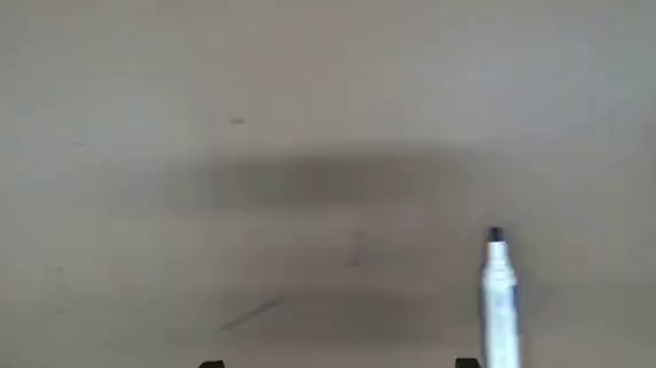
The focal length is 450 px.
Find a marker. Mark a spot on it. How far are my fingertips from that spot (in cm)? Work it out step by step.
Where the fingertips would meet: pixel (344, 366), depth ≈ 15.6 cm
Marker: pixel (500, 302), depth ≈ 23.4 cm
Ahead = object depth - fingertip depth = 23.4 - 15.6 = 7.8 cm
Right of the fingertips ≈ 7.8 cm
Down from the fingertips ≈ -0.6 cm
Straight-line distance = sqrt(ahead^2 + right^2 + down^2) = sqrt(7.8^2 + 7.8^2 + (-0.6)^2) = 11.0 cm
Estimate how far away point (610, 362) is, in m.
0.236
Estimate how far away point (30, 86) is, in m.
0.261
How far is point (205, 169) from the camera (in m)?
0.253
